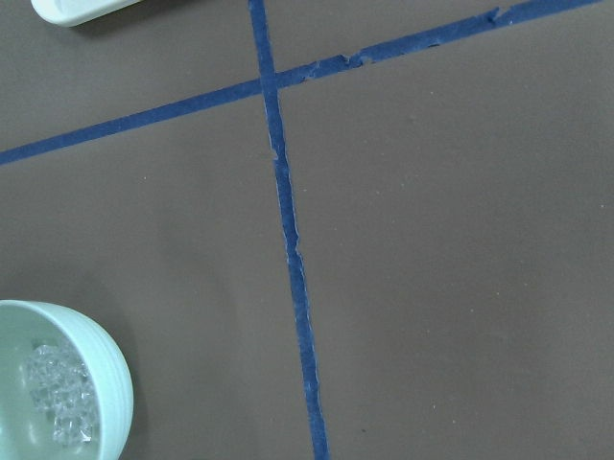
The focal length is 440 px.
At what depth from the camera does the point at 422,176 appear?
24.5cm

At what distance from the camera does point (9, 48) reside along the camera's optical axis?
34.1cm

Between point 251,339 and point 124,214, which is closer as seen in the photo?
point 251,339

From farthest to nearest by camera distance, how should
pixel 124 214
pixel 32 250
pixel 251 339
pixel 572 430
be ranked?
pixel 32 250 > pixel 124 214 > pixel 251 339 > pixel 572 430

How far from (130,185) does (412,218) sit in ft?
0.628

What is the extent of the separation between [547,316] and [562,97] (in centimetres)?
11.2

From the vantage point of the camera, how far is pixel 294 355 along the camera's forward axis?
26.9cm

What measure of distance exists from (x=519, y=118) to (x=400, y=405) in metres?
0.169

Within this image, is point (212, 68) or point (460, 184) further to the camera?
point (212, 68)

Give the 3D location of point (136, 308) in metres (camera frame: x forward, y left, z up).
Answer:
(0.305, 0.118, -0.055)

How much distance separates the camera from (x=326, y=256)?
0.862 ft

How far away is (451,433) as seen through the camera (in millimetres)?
241

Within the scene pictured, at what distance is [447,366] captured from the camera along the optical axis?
242mm

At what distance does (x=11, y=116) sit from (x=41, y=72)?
0.044 metres

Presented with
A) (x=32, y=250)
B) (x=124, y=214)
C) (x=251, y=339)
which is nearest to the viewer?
(x=251, y=339)

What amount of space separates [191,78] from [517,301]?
0.782 ft

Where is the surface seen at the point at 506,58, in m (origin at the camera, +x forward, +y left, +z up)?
(0.231, -0.104, 0.089)

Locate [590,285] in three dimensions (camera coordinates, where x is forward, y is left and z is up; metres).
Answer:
(0.220, -0.141, -0.028)

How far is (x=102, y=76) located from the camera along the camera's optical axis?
1.027 ft

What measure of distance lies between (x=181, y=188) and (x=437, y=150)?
0.163 m

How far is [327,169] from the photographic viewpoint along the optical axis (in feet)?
0.859

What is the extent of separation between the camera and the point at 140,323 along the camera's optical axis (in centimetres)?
30.4

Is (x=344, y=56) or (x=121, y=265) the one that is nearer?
(x=344, y=56)
